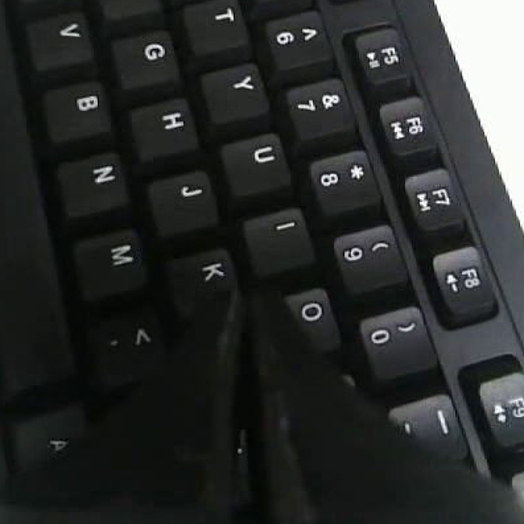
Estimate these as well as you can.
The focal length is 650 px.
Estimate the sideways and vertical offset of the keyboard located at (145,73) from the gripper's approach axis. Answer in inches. 0.9in to the left, 1.8in up
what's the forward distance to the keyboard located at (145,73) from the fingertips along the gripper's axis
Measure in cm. ~5.8cm
